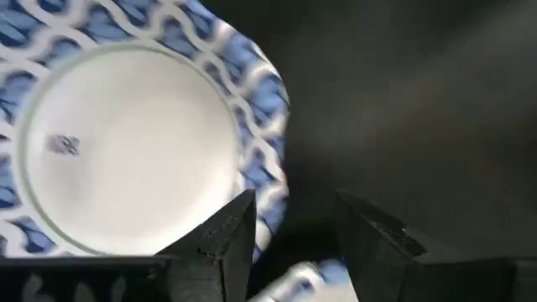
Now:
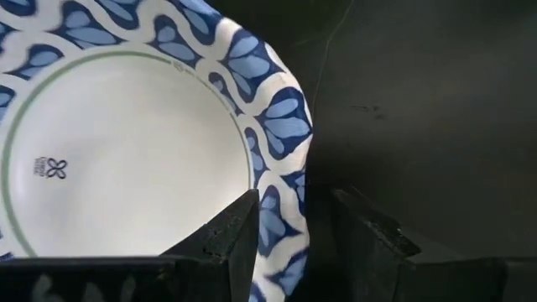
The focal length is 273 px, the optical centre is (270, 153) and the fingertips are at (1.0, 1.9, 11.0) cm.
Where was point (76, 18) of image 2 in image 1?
[97, 16]
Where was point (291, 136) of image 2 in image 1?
[273, 109]
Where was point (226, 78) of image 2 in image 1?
[220, 68]
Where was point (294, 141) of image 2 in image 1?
[275, 113]
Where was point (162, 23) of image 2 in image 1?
[169, 23]
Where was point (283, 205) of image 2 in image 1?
[267, 161]
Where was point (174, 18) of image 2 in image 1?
[180, 20]
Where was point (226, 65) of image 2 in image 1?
[221, 58]
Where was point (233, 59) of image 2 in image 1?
[228, 53]
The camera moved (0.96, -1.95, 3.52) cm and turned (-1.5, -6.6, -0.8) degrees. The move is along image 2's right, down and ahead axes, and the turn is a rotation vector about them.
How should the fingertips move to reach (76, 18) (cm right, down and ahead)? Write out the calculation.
In image 1: (97, 16)
Lens distortion: small
With the camera's turn undone = (97, 16) rotated by (1.5, 6.6, 0.8) degrees = (138, 14)
Parallax in x = 138 - 76 = 62 px
Pixels from centre = 138 - 270 = -132 px
Depth = (focal length * move right - pixels from centre * move ahead) / parallax = (273 * 0.96 - (-132) * 3.52) / 62 = (262.08 - (-464.64)) / 62 = 726.72 / 62 = 11.7 cm
Right of the camera = (x - centre x) * depth / focal length = (76 - 270) * 11.7 / 273 = -8.3 cm
Down from the camera = (y - centre y) * depth / focal length = (18 - 153) * 11.7 / 273 = -5.8 cm
From the fingertips = (right, down, depth) - fingertips = (-8.3, -5.8, 11.7) - (1.0, 1.9, 11.0) = (-9.3, -7.7, 0.7) cm
Would the fingertips close on that exact spot? no
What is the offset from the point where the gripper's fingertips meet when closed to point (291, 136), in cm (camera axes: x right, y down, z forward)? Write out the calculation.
In image 1: (273, 109)
Lens distortion: small
With the camera's turn undone = (273, 109) rotated by (1.5, 6.6, 0.8) degrees = (305, 102)
Parallax in y = 102 - 136 = -34 px
Pixels from centre = 102 - 153 = -51 px
Depth = (focal length * move down - pixels from centre * move ahead) / parallax = (273 * (-1.95) - (-51) * 3.52) / (-34) = (-532.35 - (-179.52)) / (-34) = -352.83 / (-34) = 10.4 cm
Right of the camera = (x - centre x) * depth / focal length = (291 - 270) * 10.4 / 273 = 0.8 cm
Down from the camera = (y - centre y) * depth / focal length = (136 - 153) * 10.4 / 273 = -0.6 cm
From the fingertips = (right, down, depth) - fingertips = (0.8, -0.6, 10.4) - (1.0, 1.9, 11.0) = (-0.2, -2.5, -0.6) cm
Would the fingertips close on that exact spot? no
